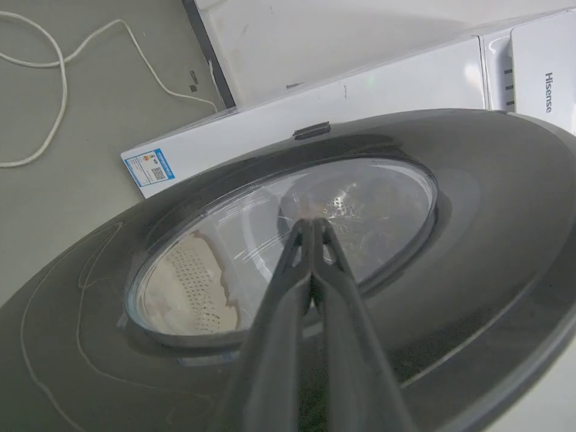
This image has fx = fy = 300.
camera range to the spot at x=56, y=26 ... 60 cm.
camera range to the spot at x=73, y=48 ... 63 cm.
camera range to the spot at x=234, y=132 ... 56 cm.
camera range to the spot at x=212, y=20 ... 93 cm.
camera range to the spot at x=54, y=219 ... 56 cm.
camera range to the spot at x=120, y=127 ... 70 cm.
